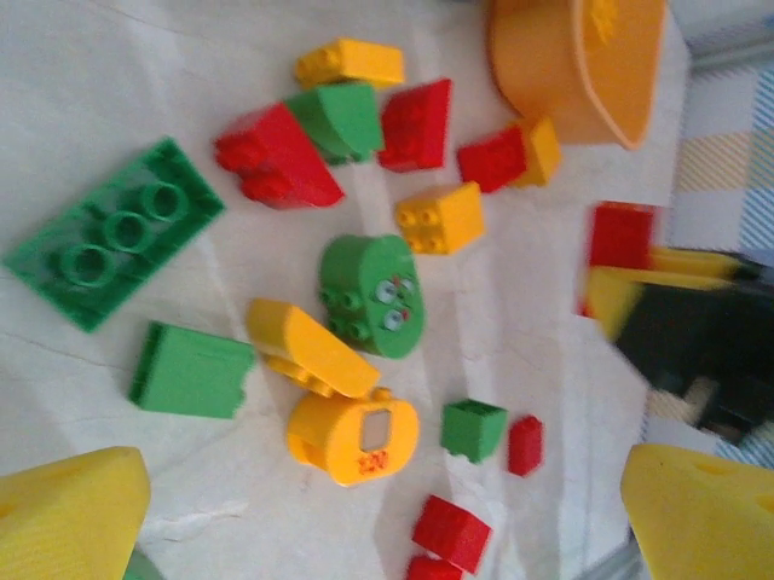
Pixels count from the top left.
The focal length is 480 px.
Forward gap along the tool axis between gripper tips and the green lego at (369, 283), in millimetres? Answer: Around 131 millimetres to go.
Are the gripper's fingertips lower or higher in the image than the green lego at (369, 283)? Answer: The gripper's fingertips are lower in the image.
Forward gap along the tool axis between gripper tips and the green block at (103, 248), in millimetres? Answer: Around 72 millimetres to go.
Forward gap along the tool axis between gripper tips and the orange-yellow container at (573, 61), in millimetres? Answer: Around 250 millimetres to go.
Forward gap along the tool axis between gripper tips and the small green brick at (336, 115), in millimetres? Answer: Around 143 millimetres to go.
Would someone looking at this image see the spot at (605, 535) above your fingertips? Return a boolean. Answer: False.
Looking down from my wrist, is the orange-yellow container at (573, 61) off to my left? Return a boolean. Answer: False
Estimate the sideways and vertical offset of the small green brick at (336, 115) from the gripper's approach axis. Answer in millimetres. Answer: The alignment correction needed for the small green brick at (336, 115) in gripper coordinates is 19 millimetres to the left and 52 millimetres up.
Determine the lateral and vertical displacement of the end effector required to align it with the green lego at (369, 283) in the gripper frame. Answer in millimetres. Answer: The in-plane displacement from the gripper axis to the green lego at (369, 283) amounts to 5 millimetres to the left and 20 millimetres down.
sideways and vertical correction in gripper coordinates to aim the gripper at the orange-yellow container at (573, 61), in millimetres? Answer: Go 118 millimetres to the right and 73 millimetres up.
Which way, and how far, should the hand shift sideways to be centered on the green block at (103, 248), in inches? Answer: Best guess: 3.5 inches to the left.
